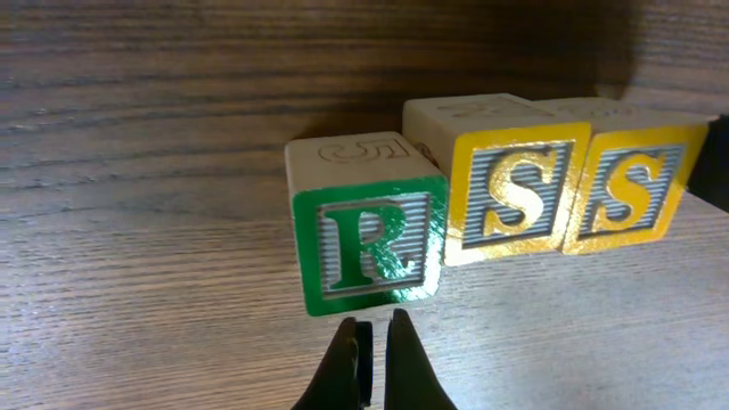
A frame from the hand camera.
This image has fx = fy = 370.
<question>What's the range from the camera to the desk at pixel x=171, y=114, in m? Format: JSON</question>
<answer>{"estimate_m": 0.084}</answer>
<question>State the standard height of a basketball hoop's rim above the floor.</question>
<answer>10 feet (about 3.05 m)</answer>
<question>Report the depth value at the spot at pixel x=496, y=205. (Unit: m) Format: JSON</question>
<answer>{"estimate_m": 0.077}</answer>
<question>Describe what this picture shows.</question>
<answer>A green-bordered block with the letter R sits beside two yellow-bordered blocks with the letter S on a wood-grain surface, with black gripper tips at the bottom edge.</answer>
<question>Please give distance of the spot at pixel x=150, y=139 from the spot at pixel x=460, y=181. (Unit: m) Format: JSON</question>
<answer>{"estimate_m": 0.070}</answer>
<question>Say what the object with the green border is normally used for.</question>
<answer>Children's play and learning letters</answer>
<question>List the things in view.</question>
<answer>Three letter blocks, wood-grain surface, black gripper fingers</answer>
